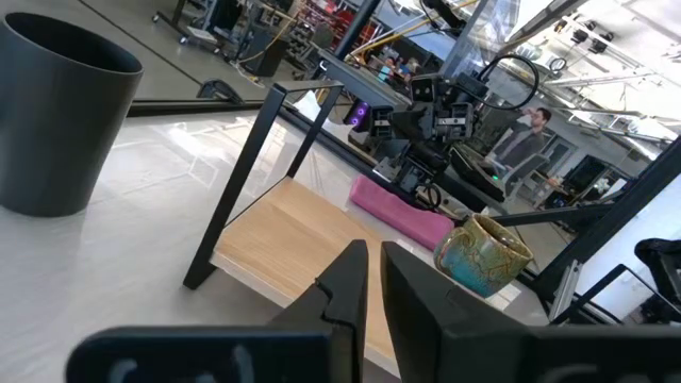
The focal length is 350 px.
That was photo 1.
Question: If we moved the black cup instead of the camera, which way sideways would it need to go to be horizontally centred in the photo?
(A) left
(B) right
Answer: B

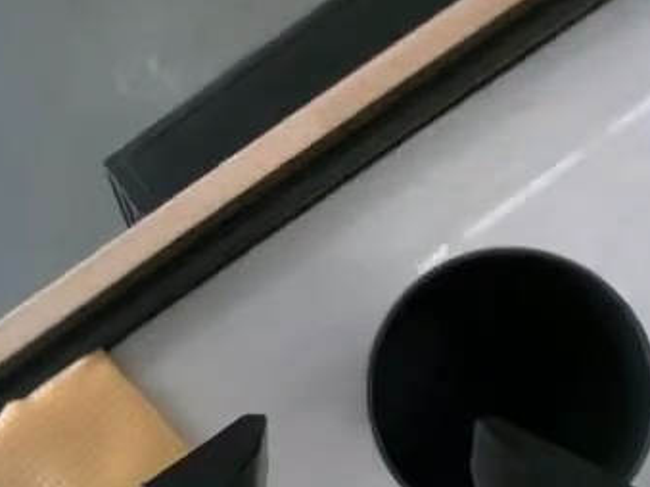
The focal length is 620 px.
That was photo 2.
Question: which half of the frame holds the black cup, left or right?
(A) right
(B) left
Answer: A

